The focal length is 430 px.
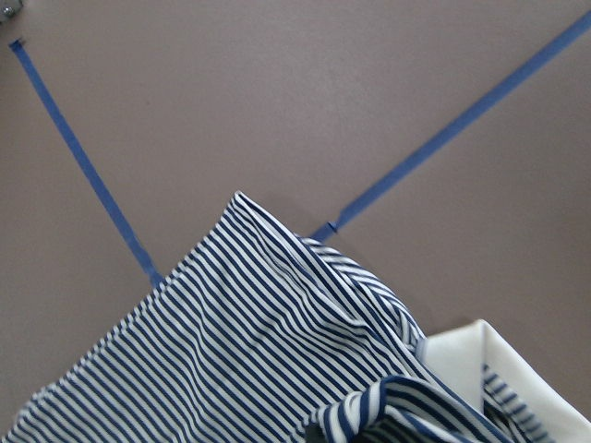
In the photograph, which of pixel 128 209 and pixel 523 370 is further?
pixel 128 209

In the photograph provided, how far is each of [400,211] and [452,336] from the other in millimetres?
87

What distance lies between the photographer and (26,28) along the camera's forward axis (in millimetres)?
424

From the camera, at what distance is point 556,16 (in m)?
0.30

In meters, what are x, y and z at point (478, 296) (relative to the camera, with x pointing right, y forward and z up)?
(0.115, 0.271, -0.049)

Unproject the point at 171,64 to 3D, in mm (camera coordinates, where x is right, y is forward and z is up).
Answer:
(-110, 373, 137)

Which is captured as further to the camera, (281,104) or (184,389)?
(281,104)

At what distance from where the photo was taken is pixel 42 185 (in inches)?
14.61

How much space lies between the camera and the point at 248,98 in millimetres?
346

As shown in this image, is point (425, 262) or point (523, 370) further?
point (425, 262)

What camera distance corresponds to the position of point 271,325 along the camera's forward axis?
0.28 m

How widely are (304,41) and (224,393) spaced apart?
10.75 inches

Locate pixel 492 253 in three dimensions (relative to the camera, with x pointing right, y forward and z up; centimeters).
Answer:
(12.6, 27.5, -2.1)

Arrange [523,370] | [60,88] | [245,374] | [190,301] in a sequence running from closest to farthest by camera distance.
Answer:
1. [523,370]
2. [245,374]
3. [190,301]
4. [60,88]

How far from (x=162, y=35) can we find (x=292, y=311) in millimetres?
275

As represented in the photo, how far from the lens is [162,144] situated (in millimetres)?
354

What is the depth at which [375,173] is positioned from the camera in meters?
0.31

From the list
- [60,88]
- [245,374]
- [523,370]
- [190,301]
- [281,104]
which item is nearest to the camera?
[523,370]

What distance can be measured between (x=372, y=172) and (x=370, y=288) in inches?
3.35

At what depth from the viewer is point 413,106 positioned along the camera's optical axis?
31.3cm

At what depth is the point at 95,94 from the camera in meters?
0.38

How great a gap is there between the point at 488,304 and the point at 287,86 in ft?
0.71

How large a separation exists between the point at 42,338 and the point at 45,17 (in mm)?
312
